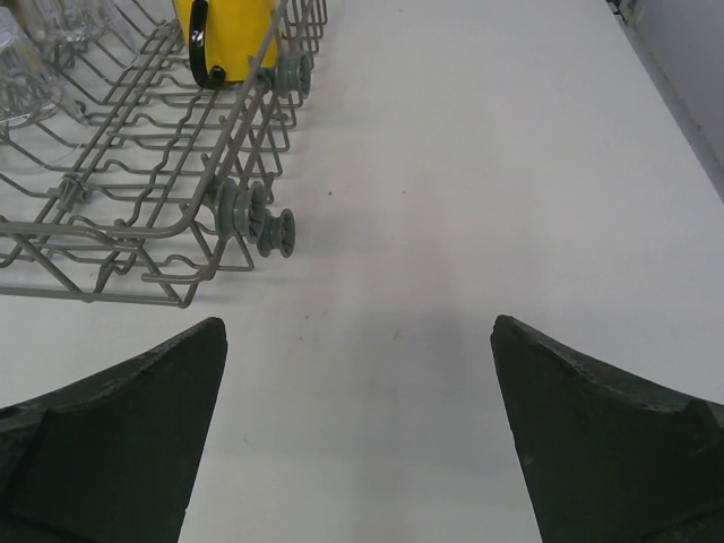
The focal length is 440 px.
> tcp to the rack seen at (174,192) along the approach axis, how far
Answer in mm. Return JSON.
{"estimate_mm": 171}
> Do you need to move left to be aligned with the rack? Return JSON.
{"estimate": true}
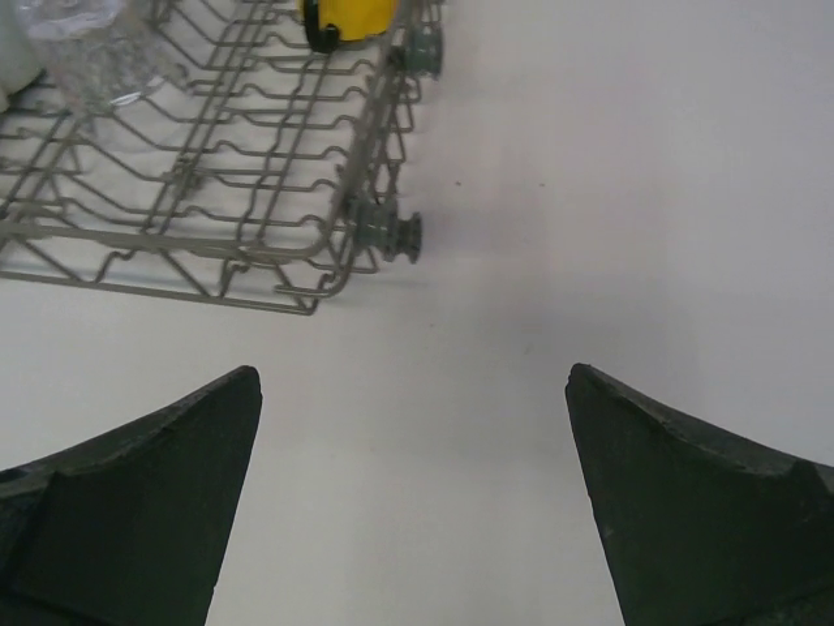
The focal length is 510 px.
> tcp to the rack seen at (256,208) along the approach axis, how far
Answer in mm. Return JSON.
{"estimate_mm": 189}
> Do you need to move left to be aligned with the rack? Return JSON.
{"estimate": true}
